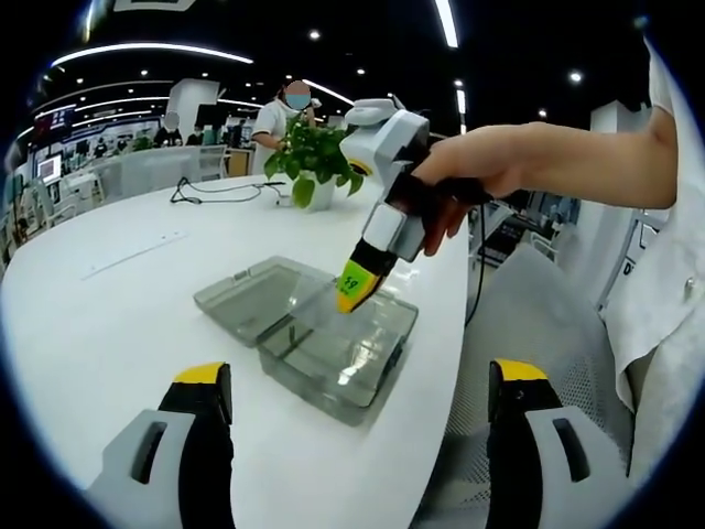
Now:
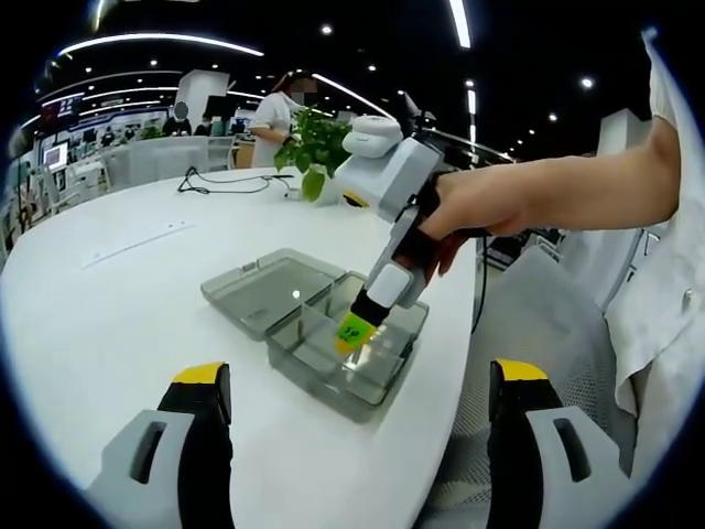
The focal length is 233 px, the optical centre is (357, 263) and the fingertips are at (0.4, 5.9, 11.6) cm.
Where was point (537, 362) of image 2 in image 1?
[535, 362]
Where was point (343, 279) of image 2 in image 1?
[332, 283]
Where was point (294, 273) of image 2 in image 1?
[284, 281]
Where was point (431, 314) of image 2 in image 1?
[420, 316]
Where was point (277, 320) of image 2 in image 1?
[268, 326]
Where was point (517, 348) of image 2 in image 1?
[513, 350]
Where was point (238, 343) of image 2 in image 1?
[231, 350]
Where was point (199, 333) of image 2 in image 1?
[193, 341]
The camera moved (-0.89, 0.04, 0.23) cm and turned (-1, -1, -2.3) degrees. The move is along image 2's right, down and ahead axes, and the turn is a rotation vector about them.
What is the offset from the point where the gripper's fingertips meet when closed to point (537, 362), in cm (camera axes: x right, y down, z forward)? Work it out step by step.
Match in image 1: (535, 362)
Lens distortion: too large to triangulate
Depth ~ 18.9 cm
Right of the camera ~ 20.6 cm
Down from the camera ~ 11.3 cm
From the fingertips = (right, down, depth) - fingertips = (20.6, 11.3, 18.9) - (0.4, 5.9, 11.6) = (20.2, 5.4, 7.3) cm
Would the fingertips close on that exact spot? no
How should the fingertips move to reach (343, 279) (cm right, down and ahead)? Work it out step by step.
Match in image 1: (332, 283)
Lens distortion: small
Without the rotation = (332, 283) rotated by (1, 1, 2.3) degrees = (335, 278)
Parallax in x = 335 - 343 = -8 px, too small to triangulate
Depth ~ 29.7 cm
Right of the camera = (x - centre x) * depth / focal length = (343 - 357) * 29.7 / 233 = -1.8 cm
Down from the camera = (y - centre y) * depth / focal length = (279 - 263) * 29.7 / 233 = 2.0 cm
From the fingertips = (right, down, depth) - fingertips = (-1.8, 2.0, 29.7) - (0.4, 5.9, 11.6) = (-2.2, -3.9, 18.1) cm
Would the fingertips close on that exact spot? no
